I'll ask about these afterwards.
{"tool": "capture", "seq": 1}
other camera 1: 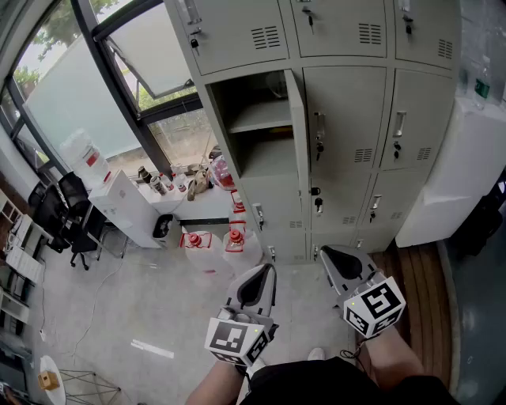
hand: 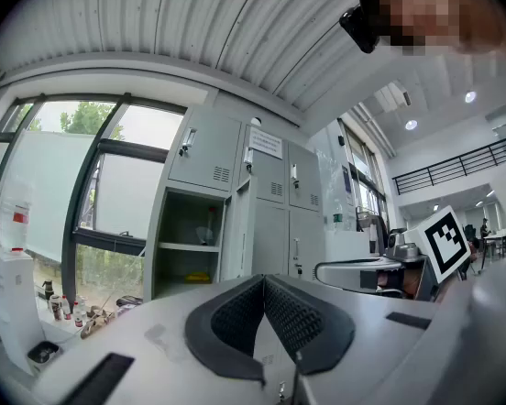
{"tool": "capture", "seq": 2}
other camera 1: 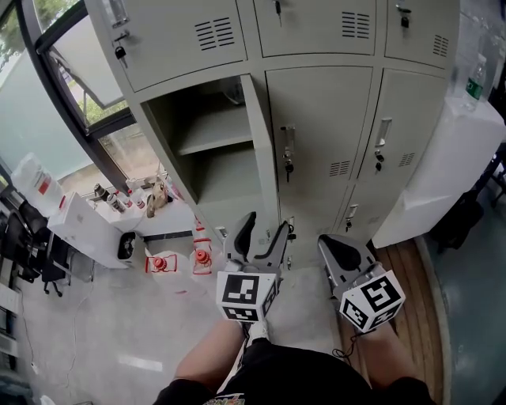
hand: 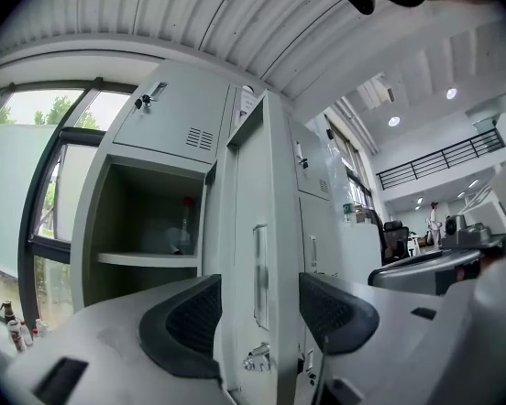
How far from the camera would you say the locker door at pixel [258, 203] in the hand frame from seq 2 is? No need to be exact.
13 centimetres
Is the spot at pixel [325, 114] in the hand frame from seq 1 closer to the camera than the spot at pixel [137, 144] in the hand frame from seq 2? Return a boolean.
false
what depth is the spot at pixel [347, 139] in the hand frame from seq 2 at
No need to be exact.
390 centimetres
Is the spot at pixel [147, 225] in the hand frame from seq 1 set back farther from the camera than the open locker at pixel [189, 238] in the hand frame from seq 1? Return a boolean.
true
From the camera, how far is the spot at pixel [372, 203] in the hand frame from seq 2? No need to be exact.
380 centimetres
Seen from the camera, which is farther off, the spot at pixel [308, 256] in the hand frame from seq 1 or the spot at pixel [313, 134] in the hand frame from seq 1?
the spot at pixel [313, 134] in the hand frame from seq 1
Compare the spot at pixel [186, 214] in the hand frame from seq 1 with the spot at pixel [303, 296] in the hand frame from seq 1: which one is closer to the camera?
the spot at pixel [303, 296] in the hand frame from seq 1
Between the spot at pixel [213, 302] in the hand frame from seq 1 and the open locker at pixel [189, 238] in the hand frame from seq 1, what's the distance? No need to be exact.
78 centimetres
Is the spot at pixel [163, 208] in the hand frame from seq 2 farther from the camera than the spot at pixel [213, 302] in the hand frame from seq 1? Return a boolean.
true
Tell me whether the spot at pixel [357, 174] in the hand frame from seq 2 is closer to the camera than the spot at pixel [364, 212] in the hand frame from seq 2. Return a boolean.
false
